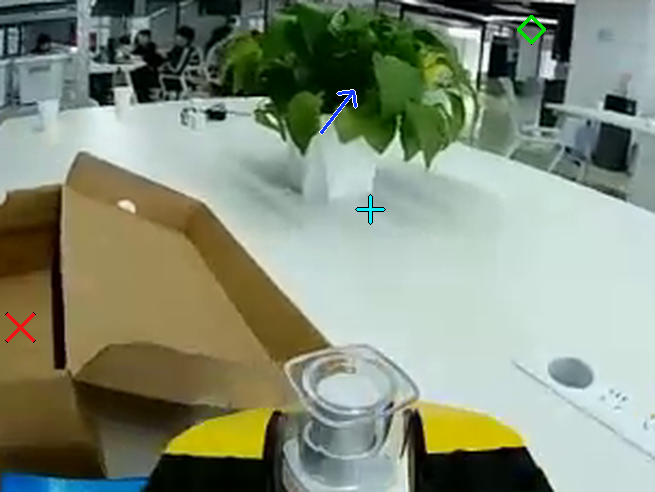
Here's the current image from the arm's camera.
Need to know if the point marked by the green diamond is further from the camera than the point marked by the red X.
yes
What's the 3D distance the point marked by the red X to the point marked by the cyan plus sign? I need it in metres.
0.47 meters
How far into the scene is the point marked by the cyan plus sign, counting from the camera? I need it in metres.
0.63 meters
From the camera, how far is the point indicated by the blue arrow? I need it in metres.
0.56 meters
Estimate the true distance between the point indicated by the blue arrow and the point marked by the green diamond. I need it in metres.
5.71 meters
